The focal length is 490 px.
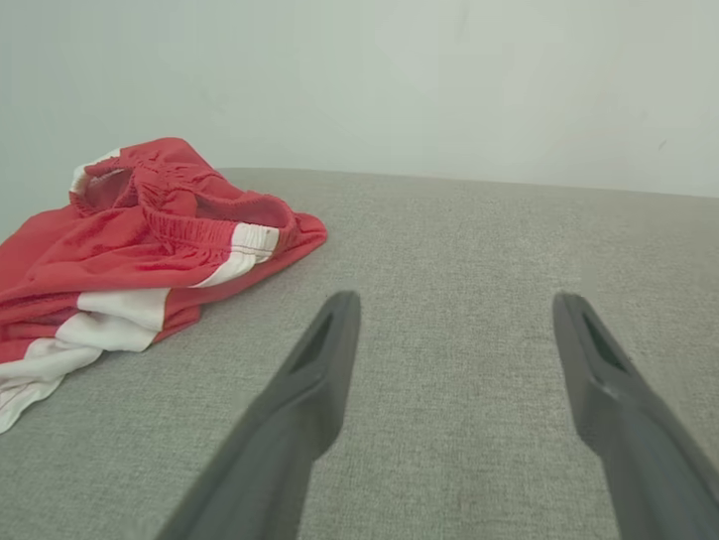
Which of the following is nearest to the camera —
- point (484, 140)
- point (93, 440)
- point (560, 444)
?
point (560, 444)

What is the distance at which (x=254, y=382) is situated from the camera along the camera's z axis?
24.2 cm

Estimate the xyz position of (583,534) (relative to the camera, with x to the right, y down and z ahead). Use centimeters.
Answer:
(8.4, 10.0, 16.4)

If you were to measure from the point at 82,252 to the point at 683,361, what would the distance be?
0.34 m

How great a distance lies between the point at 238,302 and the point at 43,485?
4.89 inches

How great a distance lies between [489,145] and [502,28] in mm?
134

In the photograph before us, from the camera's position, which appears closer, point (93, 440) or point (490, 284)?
point (93, 440)

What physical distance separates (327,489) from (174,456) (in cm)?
7.0

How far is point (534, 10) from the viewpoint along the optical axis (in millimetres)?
521

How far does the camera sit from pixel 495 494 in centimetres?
18.0

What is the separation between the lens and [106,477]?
0.21m

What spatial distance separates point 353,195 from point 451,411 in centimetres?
24.7

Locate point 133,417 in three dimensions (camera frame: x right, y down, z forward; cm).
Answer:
(-10.4, 6.9, 23.5)

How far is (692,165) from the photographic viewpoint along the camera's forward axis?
55.7 centimetres

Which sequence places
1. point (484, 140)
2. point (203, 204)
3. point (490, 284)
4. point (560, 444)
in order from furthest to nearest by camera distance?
point (484, 140) > point (203, 204) > point (490, 284) > point (560, 444)

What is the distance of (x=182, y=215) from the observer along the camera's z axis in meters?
0.32

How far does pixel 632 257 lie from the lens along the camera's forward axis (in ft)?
0.98

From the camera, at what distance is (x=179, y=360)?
0.26m

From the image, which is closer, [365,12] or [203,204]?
[203,204]

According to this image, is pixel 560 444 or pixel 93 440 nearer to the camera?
pixel 560 444

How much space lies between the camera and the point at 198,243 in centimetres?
28.9

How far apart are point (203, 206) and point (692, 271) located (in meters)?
0.33

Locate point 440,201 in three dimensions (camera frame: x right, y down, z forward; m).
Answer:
(0.068, -0.058, 0.399)
